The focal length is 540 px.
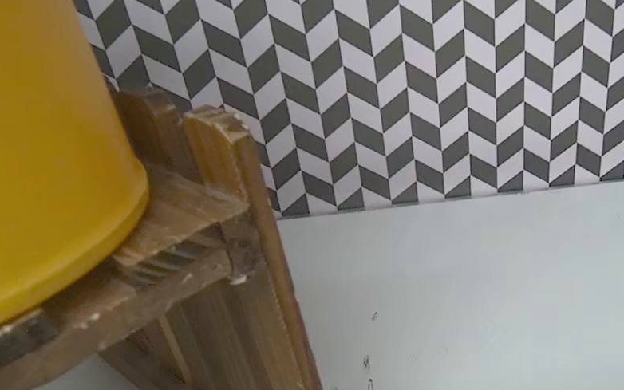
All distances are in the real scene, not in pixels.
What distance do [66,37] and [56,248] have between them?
1.65 inches

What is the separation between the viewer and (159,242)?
5.54 inches

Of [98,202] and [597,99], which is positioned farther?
[597,99]

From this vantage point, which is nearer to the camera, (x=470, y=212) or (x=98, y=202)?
(x=98, y=202)

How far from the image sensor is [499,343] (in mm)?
293

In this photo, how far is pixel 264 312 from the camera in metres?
0.174

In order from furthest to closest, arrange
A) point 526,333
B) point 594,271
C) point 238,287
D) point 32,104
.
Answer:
point 594,271, point 526,333, point 238,287, point 32,104

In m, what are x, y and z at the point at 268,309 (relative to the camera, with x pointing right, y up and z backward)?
(-0.012, -0.034, -0.170)

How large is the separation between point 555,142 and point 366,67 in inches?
7.11

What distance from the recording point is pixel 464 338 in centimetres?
30.3

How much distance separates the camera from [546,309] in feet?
1.016

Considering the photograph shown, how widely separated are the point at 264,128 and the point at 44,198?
353 millimetres

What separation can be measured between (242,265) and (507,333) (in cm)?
20.8

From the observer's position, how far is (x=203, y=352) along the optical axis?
23.5 cm

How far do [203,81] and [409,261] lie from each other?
213 mm

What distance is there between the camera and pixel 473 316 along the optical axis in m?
0.318

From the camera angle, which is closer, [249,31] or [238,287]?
[238,287]

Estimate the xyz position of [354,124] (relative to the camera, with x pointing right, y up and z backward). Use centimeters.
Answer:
(4.1, 5.5, -46.7)

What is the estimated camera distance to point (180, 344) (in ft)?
0.819

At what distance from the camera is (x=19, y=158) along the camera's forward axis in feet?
0.402

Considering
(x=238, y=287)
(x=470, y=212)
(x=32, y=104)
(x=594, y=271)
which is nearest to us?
(x=32, y=104)

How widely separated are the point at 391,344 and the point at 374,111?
21.1 centimetres

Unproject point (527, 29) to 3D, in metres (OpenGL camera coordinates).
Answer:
(0.178, 0.126, -0.421)
